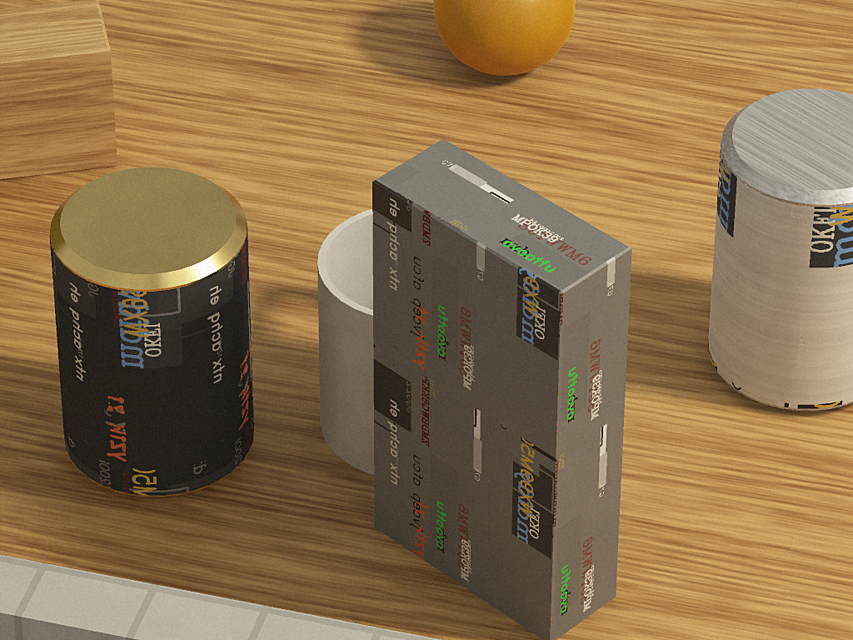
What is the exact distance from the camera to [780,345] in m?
1.524

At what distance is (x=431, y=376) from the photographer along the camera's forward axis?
1.418 m

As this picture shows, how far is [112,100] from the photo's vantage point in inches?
64.92

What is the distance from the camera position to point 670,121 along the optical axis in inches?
66.91

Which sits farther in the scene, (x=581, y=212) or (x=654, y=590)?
(x=581, y=212)

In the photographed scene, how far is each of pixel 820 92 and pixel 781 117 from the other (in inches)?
0.92

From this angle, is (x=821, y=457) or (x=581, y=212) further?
(x=581, y=212)

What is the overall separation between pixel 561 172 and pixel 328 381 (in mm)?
206

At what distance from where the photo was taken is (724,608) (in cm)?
145.9

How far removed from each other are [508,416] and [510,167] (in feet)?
0.968

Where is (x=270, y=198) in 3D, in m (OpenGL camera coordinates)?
(-0.066, 0.051, -1.655)

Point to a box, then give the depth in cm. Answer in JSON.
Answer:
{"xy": [499, 387], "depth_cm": 139.1}

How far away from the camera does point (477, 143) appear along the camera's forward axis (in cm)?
168.6

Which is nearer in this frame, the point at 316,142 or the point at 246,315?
the point at 246,315

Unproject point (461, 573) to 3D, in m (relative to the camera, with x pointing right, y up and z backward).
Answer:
(0.013, -0.095, -1.464)

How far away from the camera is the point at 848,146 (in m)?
1.500

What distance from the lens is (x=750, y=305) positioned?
1520 millimetres

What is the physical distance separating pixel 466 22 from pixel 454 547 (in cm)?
31.7
